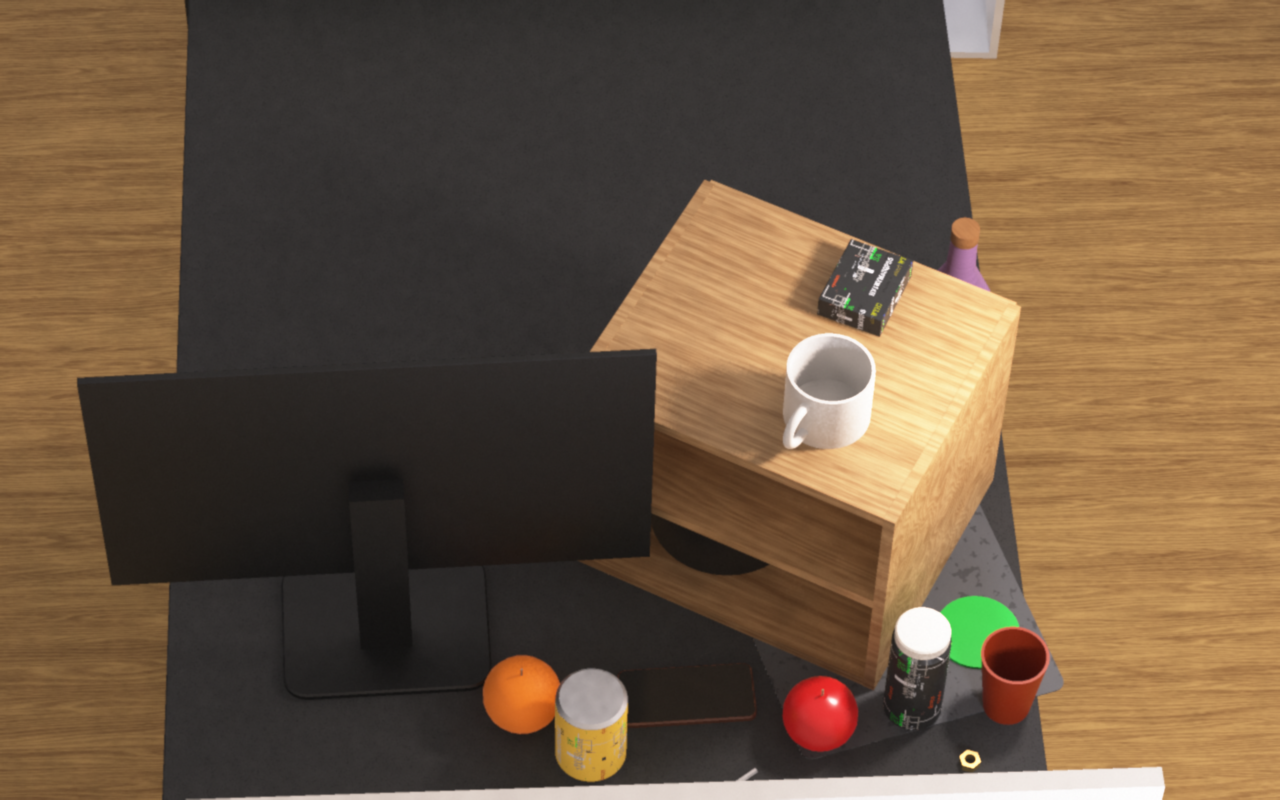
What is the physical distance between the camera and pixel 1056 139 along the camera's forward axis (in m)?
5.52

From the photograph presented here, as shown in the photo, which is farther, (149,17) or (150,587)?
(149,17)

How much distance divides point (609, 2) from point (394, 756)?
1099mm

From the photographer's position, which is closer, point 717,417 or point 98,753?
point 717,417

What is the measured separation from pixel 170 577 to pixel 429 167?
724mm

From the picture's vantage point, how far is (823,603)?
3934 mm

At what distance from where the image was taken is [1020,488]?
512.7cm

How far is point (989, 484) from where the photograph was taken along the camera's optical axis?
4043mm

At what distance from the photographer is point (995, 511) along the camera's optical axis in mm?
4028

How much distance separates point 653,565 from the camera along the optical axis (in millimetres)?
3960

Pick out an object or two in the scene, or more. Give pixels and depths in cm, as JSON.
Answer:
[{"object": "coaster", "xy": [974, 627], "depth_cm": 392.9}, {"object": "box", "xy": [865, 287], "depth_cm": 378.4}]

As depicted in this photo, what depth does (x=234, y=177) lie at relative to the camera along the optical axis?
4298 millimetres

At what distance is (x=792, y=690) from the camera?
3.81m

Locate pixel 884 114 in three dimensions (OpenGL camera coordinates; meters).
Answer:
(0.292, 0.341, -4.375)

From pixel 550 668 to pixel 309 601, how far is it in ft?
0.94

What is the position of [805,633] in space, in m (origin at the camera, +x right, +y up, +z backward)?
(0.176, -0.249, -3.910)

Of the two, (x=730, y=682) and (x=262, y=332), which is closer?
(x=730, y=682)

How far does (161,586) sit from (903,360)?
157.4 centimetres
